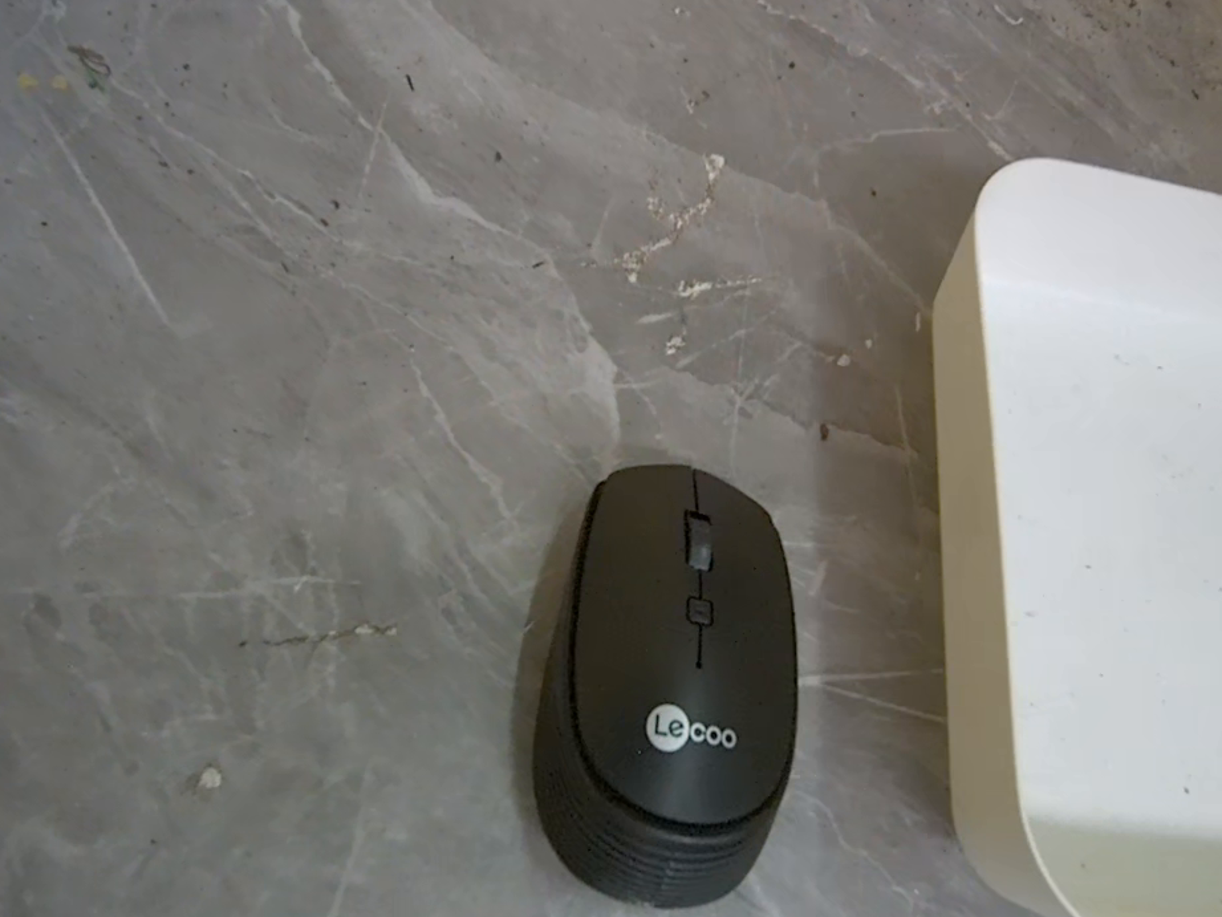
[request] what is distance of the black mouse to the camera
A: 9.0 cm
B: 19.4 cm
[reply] B
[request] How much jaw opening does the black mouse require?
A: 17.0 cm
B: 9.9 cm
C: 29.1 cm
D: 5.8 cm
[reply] D
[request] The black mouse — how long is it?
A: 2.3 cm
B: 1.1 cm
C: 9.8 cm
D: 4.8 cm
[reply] C
